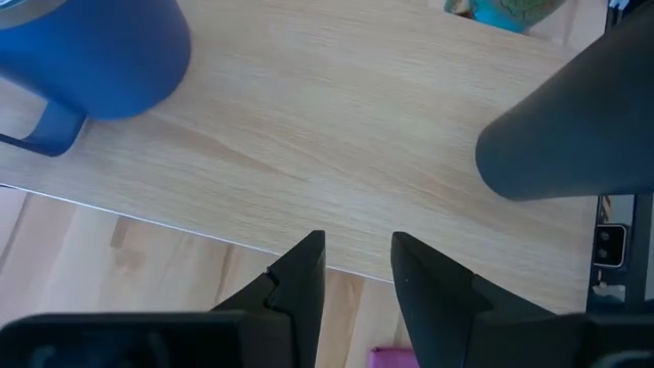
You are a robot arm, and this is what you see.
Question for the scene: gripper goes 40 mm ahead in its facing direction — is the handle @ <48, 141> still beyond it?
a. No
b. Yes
b.
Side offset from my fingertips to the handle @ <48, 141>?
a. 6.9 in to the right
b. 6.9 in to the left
b.
